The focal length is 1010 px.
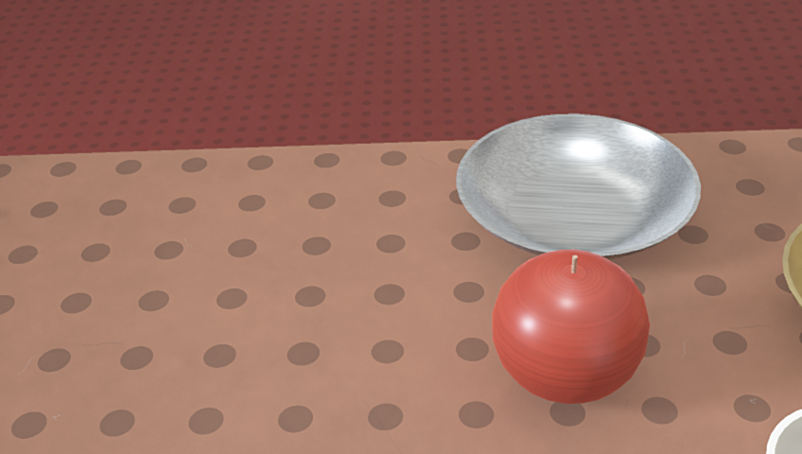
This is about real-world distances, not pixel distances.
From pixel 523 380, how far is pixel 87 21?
2.12 m

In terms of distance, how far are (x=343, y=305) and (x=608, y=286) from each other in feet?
0.58

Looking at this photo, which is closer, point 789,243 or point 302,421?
point 302,421

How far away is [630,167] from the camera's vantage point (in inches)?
27.67

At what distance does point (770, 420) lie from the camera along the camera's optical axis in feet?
1.76

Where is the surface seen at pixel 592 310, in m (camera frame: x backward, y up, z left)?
(-0.506, -0.042, -0.096)

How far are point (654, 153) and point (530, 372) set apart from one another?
243 millimetres

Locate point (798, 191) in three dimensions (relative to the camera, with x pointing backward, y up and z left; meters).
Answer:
(-0.690, 0.024, -0.272)

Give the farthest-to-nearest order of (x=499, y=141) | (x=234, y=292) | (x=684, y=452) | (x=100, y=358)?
(x=499, y=141) > (x=234, y=292) > (x=100, y=358) > (x=684, y=452)

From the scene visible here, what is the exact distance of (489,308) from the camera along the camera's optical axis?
614mm

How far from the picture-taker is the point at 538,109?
2.00 meters

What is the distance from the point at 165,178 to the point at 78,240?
0.276 feet

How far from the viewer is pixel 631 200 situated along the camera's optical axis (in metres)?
0.69

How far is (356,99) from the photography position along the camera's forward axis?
6.778 feet

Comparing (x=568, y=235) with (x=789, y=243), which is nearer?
(x=789, y=243)

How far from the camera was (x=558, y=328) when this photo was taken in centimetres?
50.5

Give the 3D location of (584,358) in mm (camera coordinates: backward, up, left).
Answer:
(-505, -66, -92)

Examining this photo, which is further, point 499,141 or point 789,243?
point 499,141

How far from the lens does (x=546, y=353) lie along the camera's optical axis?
0.51 metres

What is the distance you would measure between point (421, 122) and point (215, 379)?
144.6 centimetres

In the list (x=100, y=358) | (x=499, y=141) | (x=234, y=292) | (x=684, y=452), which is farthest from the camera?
(x=499, y=141)

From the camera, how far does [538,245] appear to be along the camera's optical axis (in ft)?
2.13

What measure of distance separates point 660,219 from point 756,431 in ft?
0.55
